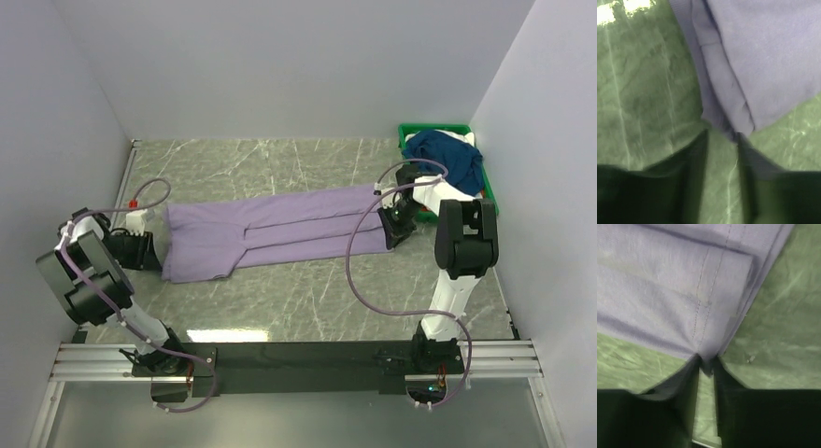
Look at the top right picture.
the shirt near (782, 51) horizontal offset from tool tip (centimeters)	right 5.2
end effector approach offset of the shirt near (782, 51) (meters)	0.066
